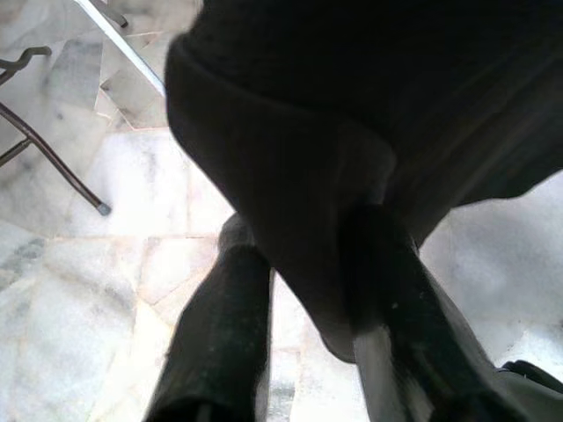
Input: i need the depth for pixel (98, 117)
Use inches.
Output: About 39.4 inches.
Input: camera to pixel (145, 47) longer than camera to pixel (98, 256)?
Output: Yep.
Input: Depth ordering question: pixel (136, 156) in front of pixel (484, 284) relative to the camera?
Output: Nope.
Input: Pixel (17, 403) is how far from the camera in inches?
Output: About 32.3 inches.
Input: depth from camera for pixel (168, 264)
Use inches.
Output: About 32.7 inches.
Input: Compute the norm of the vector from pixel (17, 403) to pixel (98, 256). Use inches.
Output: About 14.9 inches.
